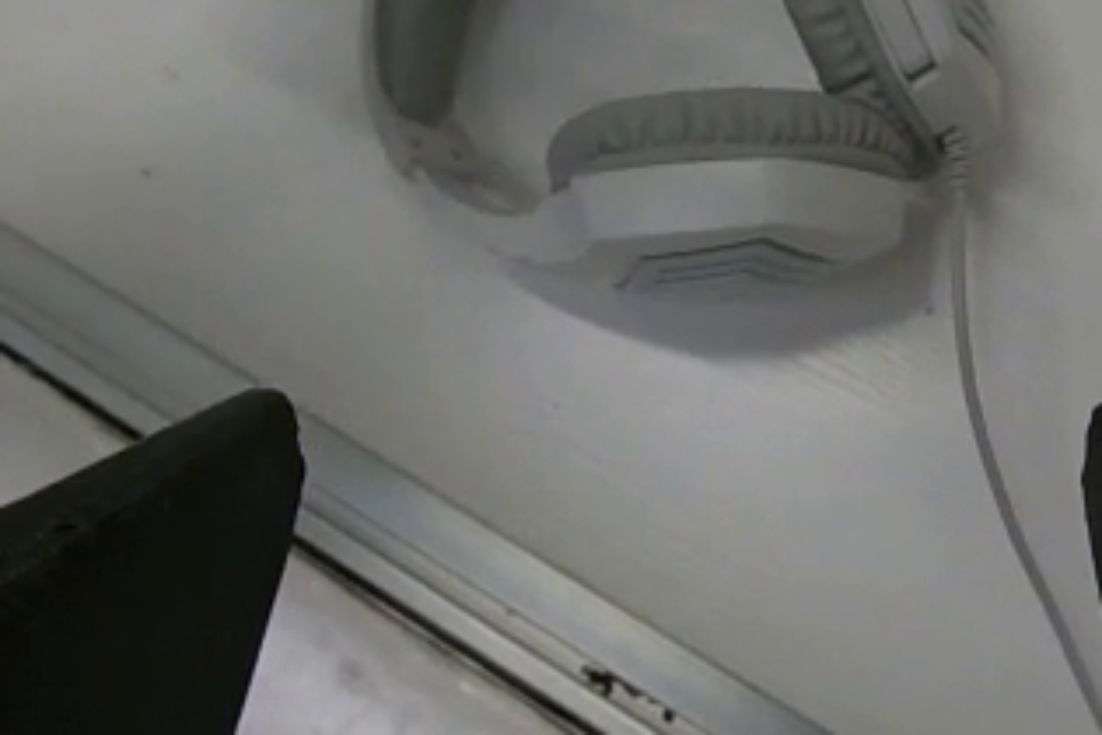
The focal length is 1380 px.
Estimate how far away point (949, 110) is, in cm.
41.5
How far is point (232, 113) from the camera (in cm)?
52.8
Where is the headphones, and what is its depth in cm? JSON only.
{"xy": [718, 190], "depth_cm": 38.2}
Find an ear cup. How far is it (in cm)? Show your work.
Location: (687, 127)
Opposite edges: (553, 140), (903, 130)
Apparent size = √((903 - 553)² + (140 - 130)²) = 350 px
True size ≈ 10.4 cm
Depth = focal length · true size / apparent size = 1380 · 10.4 / 350 = 41.0 cm
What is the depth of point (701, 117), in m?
0.387
